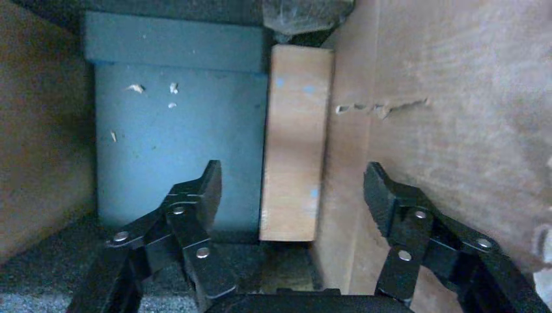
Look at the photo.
Along its longest axis, the cardboard box at (295,150) measures 17.6 cm.
From the look of it, the cardboard box at (295,150) is 25.4 cm from the camera.
The width across the cardboard box at (295,150) works out to 5.4 cm.
